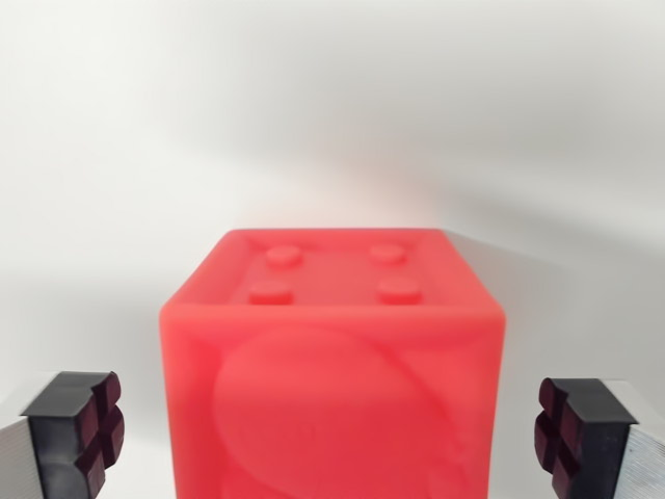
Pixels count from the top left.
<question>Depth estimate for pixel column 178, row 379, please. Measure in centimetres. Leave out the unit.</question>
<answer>8.3</answer>
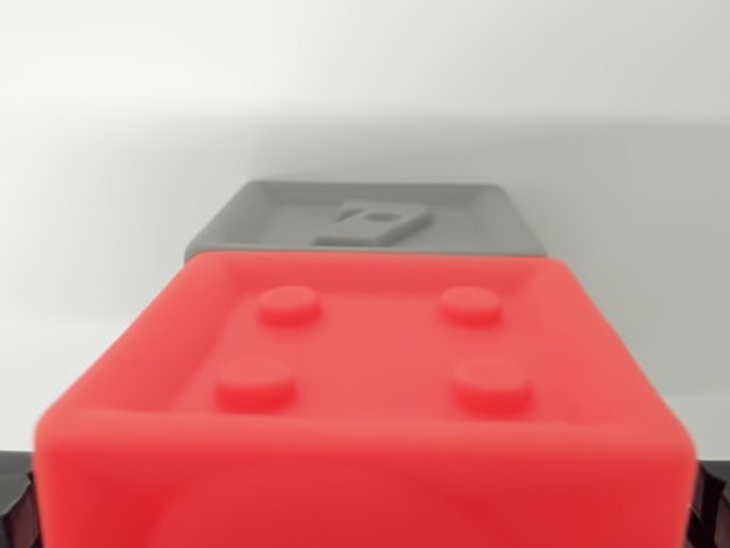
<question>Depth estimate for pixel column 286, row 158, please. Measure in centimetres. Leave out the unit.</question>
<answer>16.2</answer>
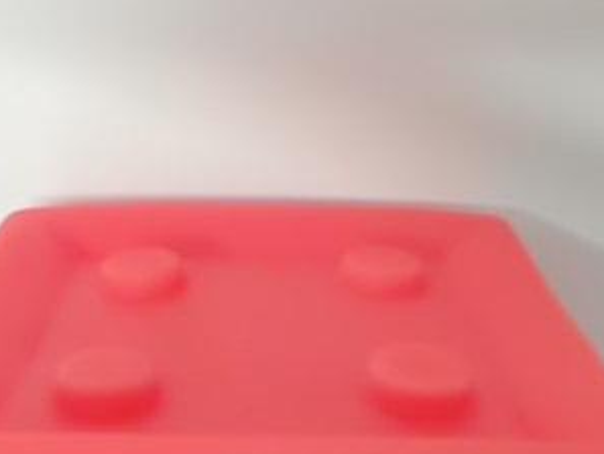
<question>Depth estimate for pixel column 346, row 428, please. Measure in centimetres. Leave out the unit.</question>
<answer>7.2</answer>
